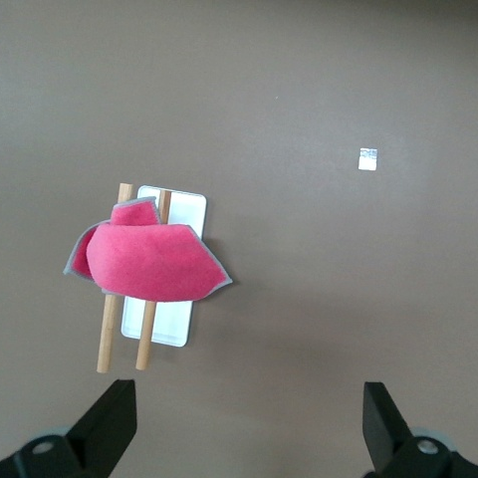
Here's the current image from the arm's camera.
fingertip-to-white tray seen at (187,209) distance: 44.9 centimetres.
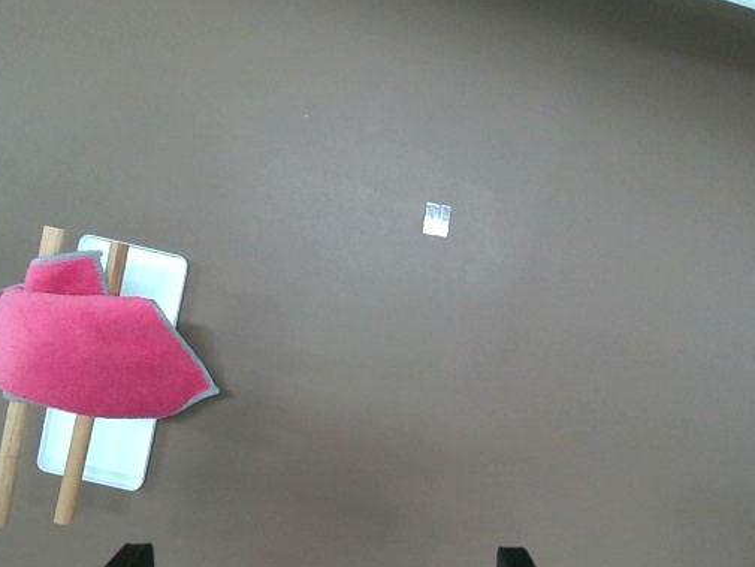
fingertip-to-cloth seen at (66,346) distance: 34.5 centimetres.
